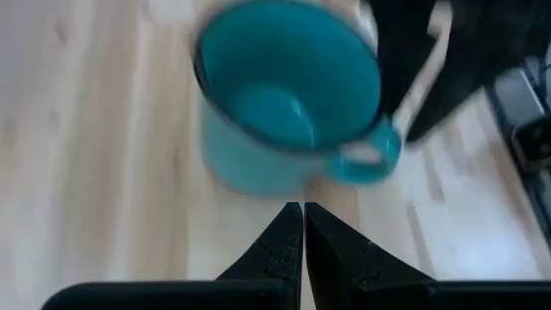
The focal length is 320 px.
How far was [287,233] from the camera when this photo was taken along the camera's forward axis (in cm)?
7.9

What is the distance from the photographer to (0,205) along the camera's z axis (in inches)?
8.13

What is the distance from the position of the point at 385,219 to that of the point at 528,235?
16.6 cm

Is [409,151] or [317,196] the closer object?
[317,196]

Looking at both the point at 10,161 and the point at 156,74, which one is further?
the point at 156,74

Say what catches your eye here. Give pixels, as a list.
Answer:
- mug (285, 89)

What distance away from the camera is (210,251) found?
23.2 cm

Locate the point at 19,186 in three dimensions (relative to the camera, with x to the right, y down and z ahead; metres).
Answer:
(-0.174, 0.022, 0.214)

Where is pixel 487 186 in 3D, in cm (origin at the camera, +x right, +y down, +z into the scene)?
(22.3, 3.4, 33.6)

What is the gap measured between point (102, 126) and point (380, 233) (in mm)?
244

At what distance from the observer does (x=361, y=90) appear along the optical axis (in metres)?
0.22

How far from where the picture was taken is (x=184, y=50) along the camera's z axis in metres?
0.30

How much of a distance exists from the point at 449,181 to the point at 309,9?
22.5 cm

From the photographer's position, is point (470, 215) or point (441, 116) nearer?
point (441, 116)

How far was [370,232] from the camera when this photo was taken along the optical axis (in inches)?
10.77

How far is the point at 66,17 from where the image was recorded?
11.13 inches

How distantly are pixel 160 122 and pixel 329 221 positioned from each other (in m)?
0.21

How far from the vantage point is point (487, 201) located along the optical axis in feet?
1.07
